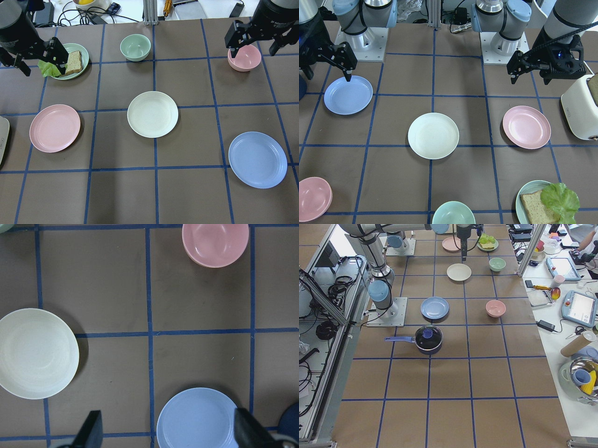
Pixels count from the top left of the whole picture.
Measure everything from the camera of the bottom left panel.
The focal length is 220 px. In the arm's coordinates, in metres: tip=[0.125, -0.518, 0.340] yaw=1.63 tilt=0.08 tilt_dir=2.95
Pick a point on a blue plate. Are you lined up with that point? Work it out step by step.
Blue plate: at (198, 418)
Going straight down, the gripper lands at: (153, 358)
Gap right in the picture ≈ 0.104 m
Gap up in the picture ≈ -0.145 m
Picture right, in the arm's axes = (cos(yaw), sin(yaw)) = (cos(1.63), sin(1.63)) = (-0.059, 0.998)
Picture up, in the arm's axes = (-sin(yaw), cos(yaw)) = (-0.998, -0.059)
Move = gap right · picture right + gap up · picture up = 0.104 · (-0.059, 0.998) + (-0.145) · (-0.998, -0.059) = (0.139, 0.112) m
Target = tip + move = (0.125, -0.518) + (0.139, 0.112) = (0.264, -0.406) m
Distance to move = √(0.139² + 0.112²) = 0.179 m
Lined up (within 0.02 m)? 0.179 ≥ 0.02, so no
